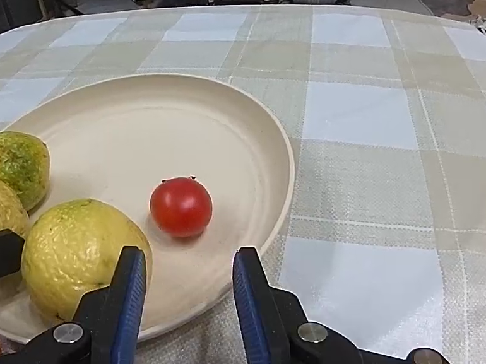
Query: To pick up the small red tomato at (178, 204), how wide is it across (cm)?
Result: approx. 2.8cm
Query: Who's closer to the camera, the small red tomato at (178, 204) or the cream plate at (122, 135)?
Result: the small red tomato
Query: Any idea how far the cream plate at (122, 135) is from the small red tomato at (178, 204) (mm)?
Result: approx. 93mm
